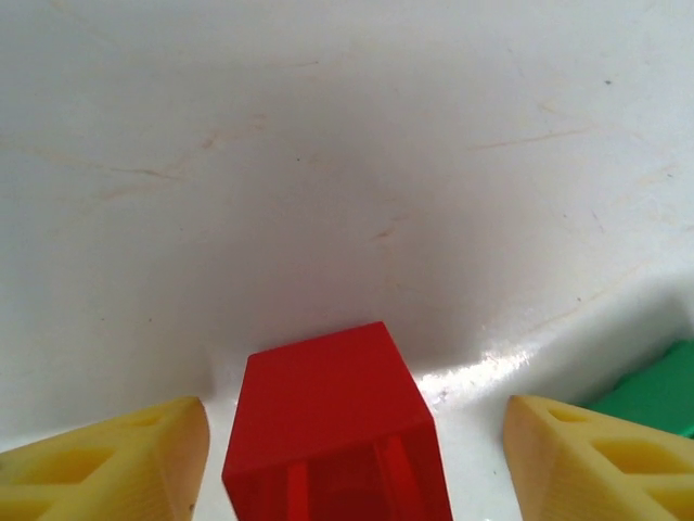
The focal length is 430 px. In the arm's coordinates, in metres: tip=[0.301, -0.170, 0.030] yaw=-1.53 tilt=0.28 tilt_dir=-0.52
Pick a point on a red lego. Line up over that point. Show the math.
Red lego: at (325, 418)
Going straight down, the gripper lands at: (354, 418)
Error right in the picture ≈ -0.007 m
Error up in the picture ≈ 0.013 m
Picture right, in the arm's axes = (cos(yaw), sin(yaw)) = (cos(-1.53), sin(-1.53)) = (0.041, -0.999)
Picture up, in the arm's axes = (-sin(yaw), cos(yaw)) = (0.999, 0.041)
Move = error right × picture right + error up × picture up = -0.007 × (0.041, -0.999) + 0.013 × (0.999, 0.041) = (0.013, 0.008) m
Target = tip + move = (0.301, -0.170) + (0.013, 0.008) = (0.314, -0.162) m
Distance to move = √(0.013² + 0.008²) = 0.015 m
Lined up to begin with (within 0.02 m)? 0.015 < 0.02, so yes
